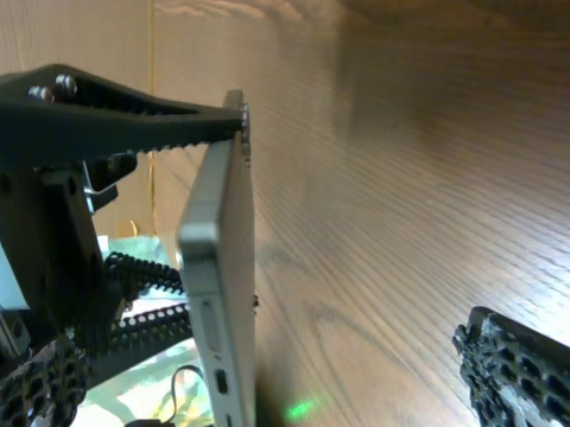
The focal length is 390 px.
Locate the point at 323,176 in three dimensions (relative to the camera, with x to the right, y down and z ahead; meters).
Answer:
(0.027, -0.027, 0.277)

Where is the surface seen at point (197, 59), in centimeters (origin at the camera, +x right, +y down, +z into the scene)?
(-11.1, -19.6, 48.1)

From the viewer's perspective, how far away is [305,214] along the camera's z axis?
30.3cm

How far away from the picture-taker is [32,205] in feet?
0.41

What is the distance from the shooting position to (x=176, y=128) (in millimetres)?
120

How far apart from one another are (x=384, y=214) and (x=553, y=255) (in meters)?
0.09

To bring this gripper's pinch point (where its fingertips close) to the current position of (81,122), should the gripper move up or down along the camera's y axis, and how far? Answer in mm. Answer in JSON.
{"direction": "up", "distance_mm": 60}

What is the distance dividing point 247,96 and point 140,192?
530 millimetres

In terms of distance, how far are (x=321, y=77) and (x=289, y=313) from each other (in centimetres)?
20.0

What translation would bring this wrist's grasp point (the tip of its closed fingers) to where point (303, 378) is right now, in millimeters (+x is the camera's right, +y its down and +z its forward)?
(23, 109, 241)

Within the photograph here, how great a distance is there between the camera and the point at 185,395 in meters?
1.18

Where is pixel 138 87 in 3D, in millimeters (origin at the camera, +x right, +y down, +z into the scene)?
(-279, -240, 710)

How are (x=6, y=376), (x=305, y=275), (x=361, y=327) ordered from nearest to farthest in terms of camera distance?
1. (x=6, y=376)
2. (x=361, y=327)
3. (x=305, y=275)

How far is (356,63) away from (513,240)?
0.13m

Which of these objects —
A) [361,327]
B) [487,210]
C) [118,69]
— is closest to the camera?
[487,210]

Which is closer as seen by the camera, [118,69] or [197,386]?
[118,69]

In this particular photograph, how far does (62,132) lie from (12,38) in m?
0.67

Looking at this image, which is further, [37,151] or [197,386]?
[197,386]

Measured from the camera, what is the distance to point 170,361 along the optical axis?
1.09 metres

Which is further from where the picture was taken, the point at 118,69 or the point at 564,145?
the point at 118,69

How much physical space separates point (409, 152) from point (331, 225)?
0.09 m

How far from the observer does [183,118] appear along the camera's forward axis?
12.4cm

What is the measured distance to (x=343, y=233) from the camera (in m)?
0.26

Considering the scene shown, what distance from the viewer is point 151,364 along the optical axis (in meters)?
1.06

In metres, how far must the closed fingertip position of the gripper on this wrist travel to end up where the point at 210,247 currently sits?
0.04

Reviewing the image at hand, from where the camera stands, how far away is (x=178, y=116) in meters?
0.12

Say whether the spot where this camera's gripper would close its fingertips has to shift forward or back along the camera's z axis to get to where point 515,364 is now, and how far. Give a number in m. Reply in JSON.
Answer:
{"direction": "back", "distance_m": 0.020}
